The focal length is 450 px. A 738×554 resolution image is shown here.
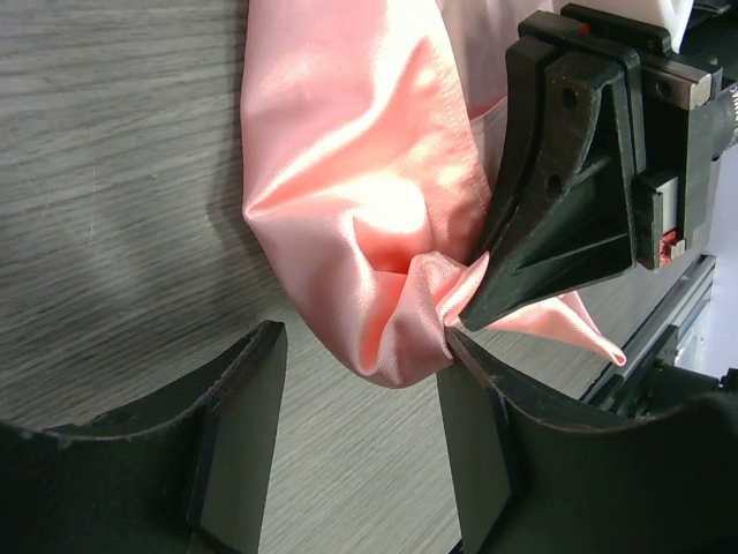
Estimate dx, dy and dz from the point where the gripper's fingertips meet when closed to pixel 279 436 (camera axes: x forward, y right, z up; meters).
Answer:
(0.020, -0.031, -0.041)

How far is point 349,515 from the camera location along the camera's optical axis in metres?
0.206

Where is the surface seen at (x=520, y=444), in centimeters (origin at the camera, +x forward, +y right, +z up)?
(7.0, 2.3, -2.6)

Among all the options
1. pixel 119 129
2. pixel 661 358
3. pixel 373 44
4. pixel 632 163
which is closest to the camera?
pixel 119 129

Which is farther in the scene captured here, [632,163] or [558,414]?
[632,163]

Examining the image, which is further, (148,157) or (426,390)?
(426,390)

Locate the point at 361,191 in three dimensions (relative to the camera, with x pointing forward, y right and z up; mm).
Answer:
(157, -3, 31)

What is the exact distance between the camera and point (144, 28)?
114 millimetres

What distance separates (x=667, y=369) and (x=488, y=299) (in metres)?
0.410

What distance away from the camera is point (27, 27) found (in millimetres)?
99

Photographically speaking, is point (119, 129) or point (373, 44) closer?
point (119, 129)

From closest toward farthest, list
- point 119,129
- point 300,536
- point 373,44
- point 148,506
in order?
1. point 148,506
2. point 119,129
3. point 373,44
4. point 300,536

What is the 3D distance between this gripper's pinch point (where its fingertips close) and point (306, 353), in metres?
0.031

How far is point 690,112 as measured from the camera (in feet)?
0.453

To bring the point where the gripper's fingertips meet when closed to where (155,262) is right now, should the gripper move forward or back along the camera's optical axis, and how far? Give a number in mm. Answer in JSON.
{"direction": "back", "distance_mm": 22}

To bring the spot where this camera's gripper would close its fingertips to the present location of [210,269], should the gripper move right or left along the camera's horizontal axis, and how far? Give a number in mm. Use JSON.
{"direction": "left", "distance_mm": 46}

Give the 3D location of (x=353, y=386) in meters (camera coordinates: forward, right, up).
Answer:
(0.191, -0.007, -0.045)

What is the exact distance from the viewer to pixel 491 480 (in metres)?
0.084

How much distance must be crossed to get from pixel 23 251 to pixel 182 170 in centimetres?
4.4

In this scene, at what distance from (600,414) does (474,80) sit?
17.4 centimetres

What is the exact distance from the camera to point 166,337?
133 mm

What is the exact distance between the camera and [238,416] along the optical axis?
9.2 cm

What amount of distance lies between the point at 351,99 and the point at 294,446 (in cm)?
12.7

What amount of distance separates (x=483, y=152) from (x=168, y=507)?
179 millimetres

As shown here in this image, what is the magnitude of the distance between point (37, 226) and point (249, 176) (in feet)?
0.180

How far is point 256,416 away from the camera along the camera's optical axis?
0.108 meters

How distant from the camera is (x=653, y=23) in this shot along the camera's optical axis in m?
0.140
